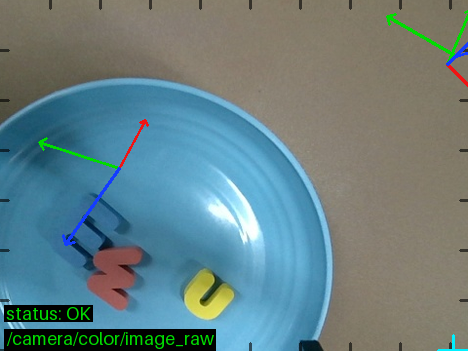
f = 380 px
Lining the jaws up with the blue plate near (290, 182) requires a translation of 2.0 inches right and 2.7 inches up.
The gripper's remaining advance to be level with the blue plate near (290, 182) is 1.4 inches.
